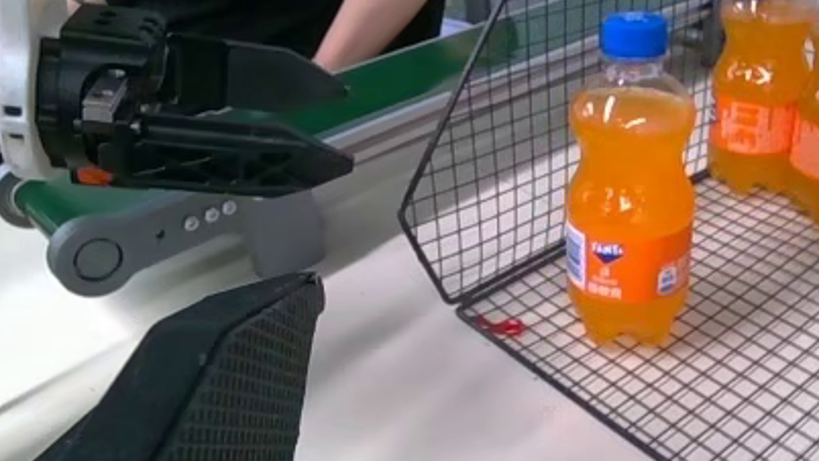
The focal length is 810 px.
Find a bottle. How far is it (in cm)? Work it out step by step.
Location: (632, 119)
Edges: (627, 336), (634, 16)
Size in the image = √((634 − 627)² + (336 − 16)²) = 320 px
Actual size ≈ 15.0 cm
Depth = focal length × actual size / size in the image = 810 × 15.0 / 320 = 38.0 cm
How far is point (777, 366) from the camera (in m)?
0.391
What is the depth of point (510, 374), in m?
0.396
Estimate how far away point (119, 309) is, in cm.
45.4
